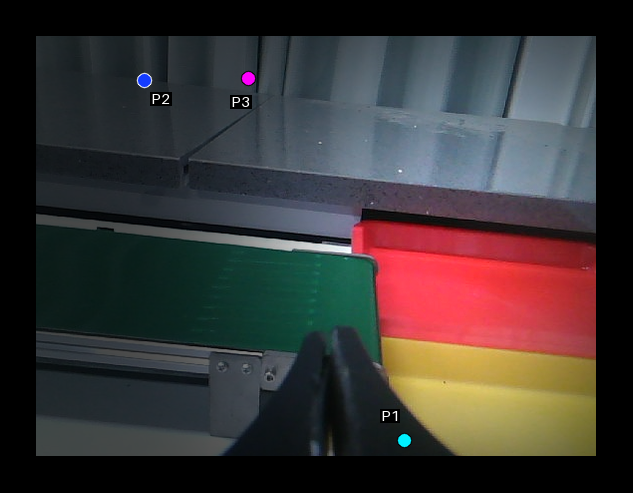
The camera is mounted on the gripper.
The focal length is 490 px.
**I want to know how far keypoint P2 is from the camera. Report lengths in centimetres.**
117.0

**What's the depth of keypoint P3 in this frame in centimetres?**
121.0

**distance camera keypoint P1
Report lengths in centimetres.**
7.1

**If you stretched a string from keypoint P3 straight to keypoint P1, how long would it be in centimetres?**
123.4

